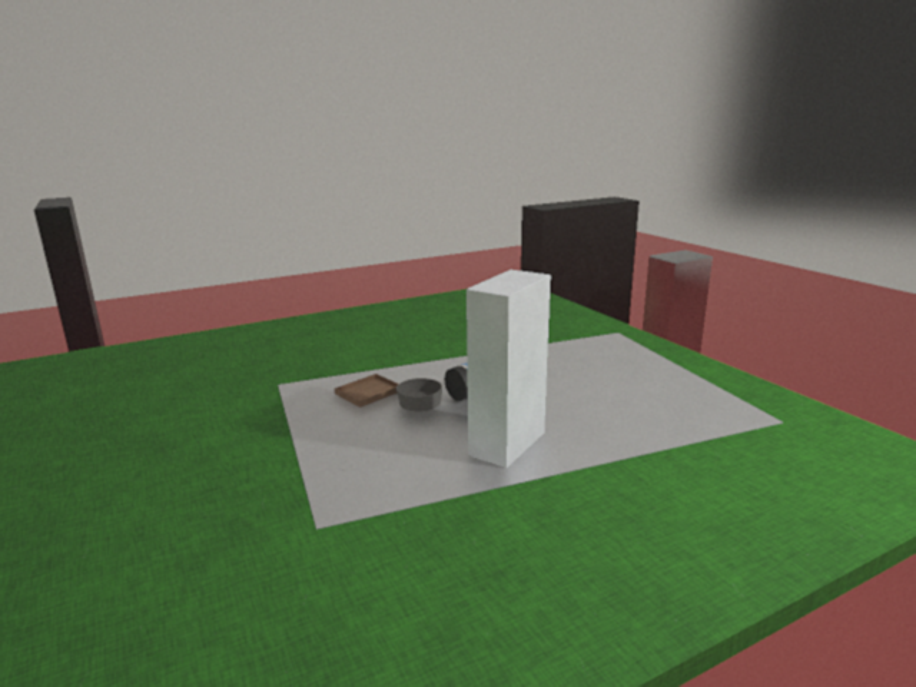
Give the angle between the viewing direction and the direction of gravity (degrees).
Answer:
69
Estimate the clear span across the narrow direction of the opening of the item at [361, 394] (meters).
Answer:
0.060
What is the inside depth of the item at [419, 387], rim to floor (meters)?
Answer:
0.020
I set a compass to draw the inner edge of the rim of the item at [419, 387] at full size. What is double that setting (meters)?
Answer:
0.063
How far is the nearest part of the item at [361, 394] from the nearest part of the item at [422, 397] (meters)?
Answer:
0.015
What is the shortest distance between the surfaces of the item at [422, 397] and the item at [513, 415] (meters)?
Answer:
0.107
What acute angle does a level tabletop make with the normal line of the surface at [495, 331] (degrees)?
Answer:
0
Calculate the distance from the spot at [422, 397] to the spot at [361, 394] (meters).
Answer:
0.111
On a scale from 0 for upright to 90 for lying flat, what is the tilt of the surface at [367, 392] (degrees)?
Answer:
85
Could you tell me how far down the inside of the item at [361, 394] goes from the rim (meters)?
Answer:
0.008
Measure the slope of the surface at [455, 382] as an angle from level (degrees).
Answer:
89
